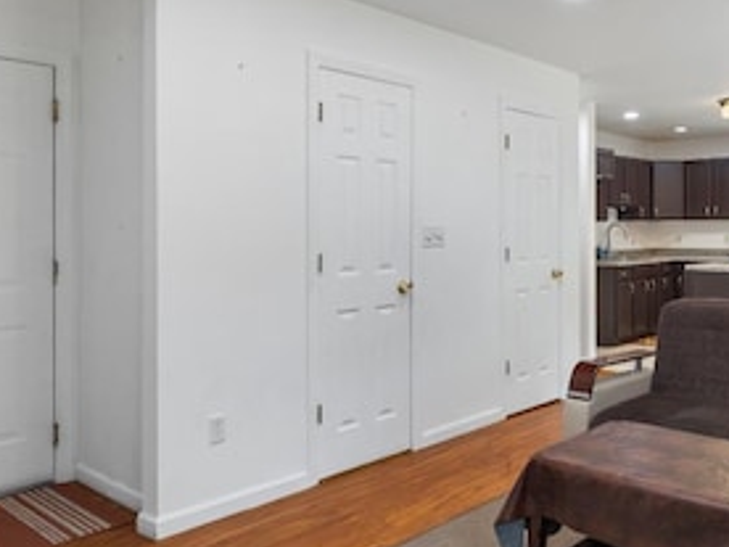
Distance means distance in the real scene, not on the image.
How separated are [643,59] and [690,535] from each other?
3586 millimetres

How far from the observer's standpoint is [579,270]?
204 inches

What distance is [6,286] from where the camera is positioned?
3.89 m

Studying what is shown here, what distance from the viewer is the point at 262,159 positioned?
346 centimetres

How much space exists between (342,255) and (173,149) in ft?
3.10

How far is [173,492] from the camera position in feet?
10.7

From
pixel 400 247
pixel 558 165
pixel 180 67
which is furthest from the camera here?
pixel 558 165

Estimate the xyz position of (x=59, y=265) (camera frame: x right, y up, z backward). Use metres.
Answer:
(-1.41, 0.05, -4.01)

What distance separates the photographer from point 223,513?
11.1 ft

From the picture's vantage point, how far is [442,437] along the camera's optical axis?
13.8ft

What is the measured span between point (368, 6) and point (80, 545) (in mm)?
2756

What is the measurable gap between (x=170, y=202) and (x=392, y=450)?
5.72 ft

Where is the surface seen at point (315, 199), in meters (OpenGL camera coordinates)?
(-0.20, 0.37, -3.62)

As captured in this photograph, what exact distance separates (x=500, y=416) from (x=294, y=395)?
1541 mm

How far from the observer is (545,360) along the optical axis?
16.0 ft

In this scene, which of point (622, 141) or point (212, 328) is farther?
point (622, 141)

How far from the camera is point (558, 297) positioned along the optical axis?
4.92 metres

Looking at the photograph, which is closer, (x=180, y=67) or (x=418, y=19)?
(x=180, y=67)

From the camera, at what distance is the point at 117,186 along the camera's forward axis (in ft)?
11.9

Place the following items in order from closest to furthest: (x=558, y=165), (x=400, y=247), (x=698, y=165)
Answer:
(x=400, y=247), (x=558, y=165), (x=698, y=165)

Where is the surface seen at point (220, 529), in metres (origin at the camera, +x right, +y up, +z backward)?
(-0.54, -1.06, -3.26)

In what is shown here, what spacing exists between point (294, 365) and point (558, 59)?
2703 mm

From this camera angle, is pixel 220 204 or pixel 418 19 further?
pixel 418 19
